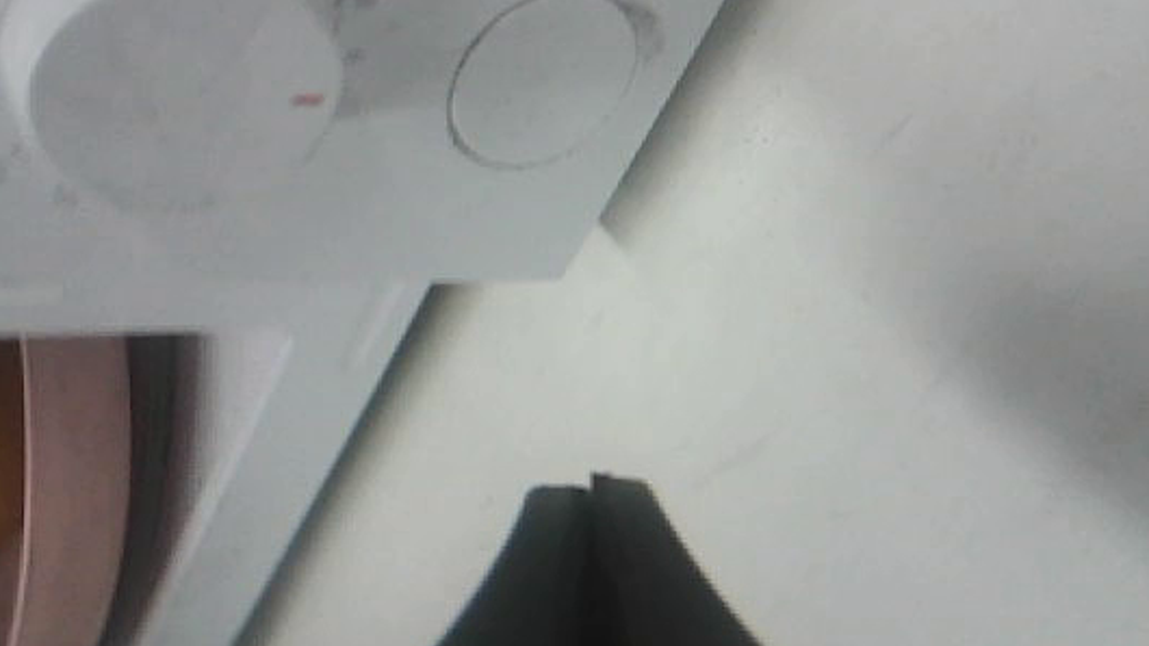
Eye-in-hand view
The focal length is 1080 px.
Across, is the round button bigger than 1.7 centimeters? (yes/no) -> yes
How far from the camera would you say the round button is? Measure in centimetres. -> 18.0 centimeters or so.
